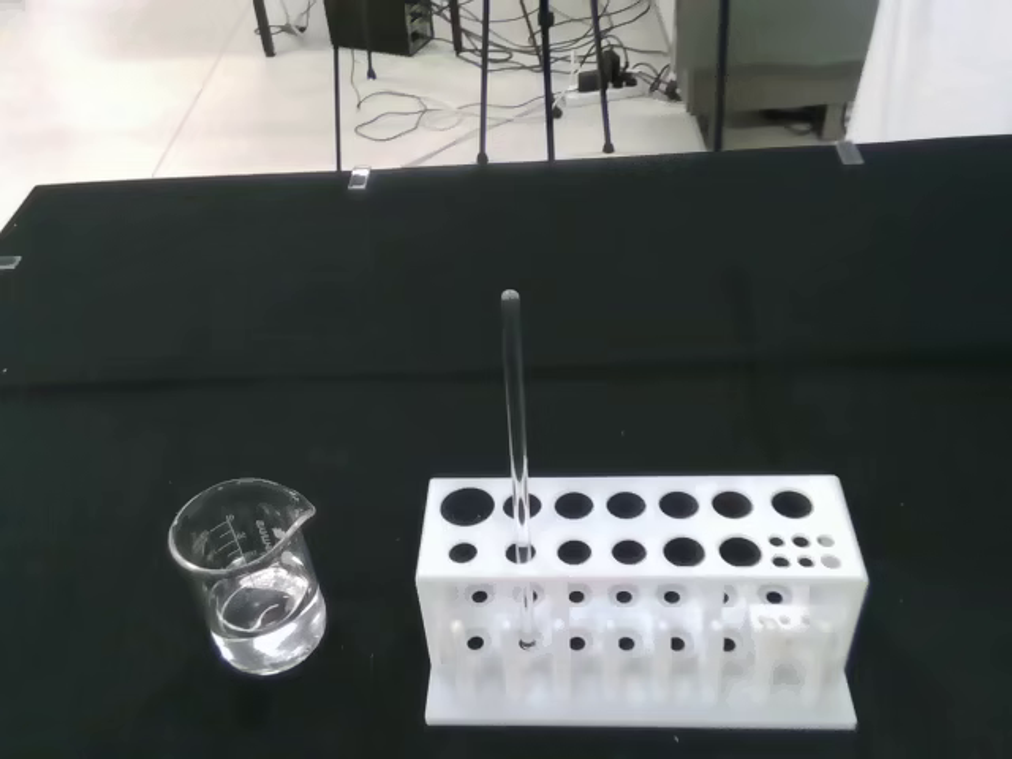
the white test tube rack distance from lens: 0.502 metres.
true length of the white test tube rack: 0.225 metres.
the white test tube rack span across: 0.133 metres.
